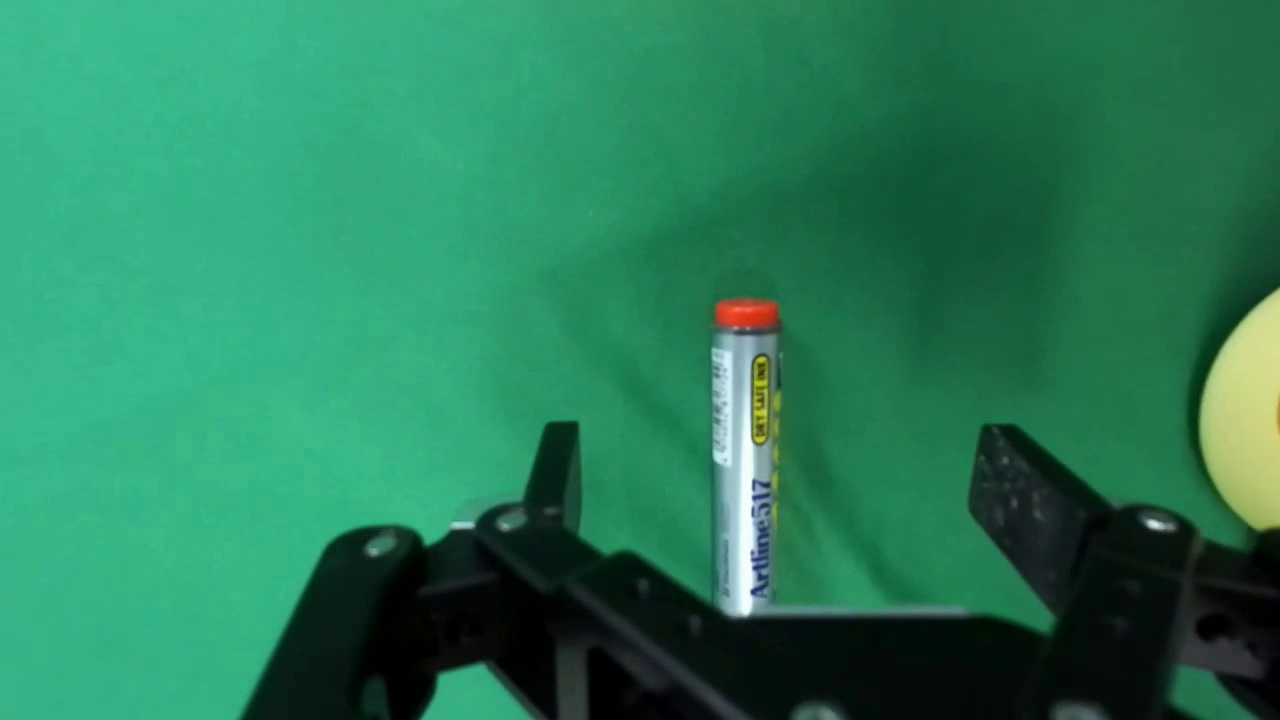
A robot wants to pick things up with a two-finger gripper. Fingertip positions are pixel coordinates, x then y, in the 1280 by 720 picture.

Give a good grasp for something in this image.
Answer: [[674, 452], [811, 448]]

